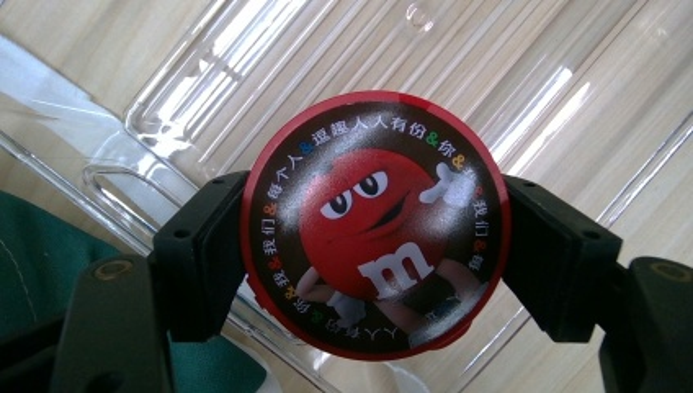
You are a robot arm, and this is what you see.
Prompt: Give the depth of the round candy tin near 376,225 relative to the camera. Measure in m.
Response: Roughly 0.071m.

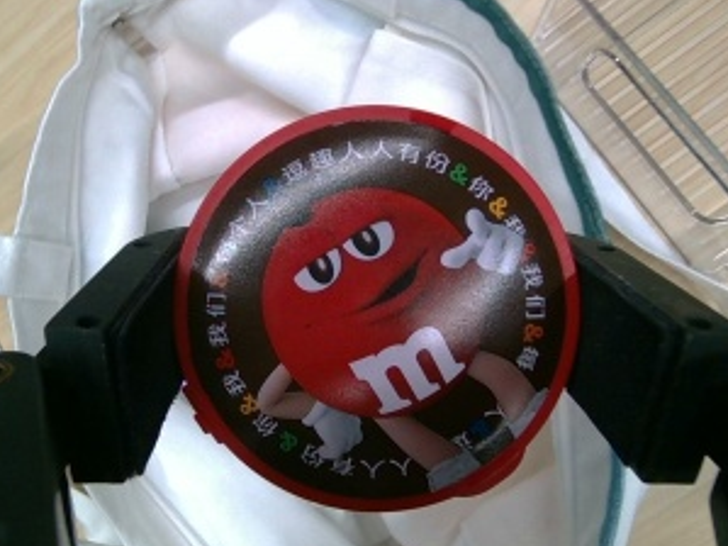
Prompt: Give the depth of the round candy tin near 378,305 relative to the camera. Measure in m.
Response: Roughly 0.073m.

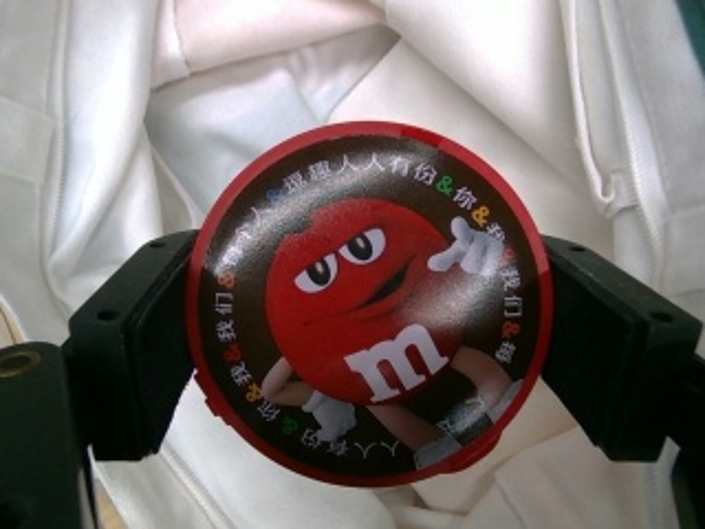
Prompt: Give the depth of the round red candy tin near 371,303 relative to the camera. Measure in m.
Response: Roughly 0.072m.

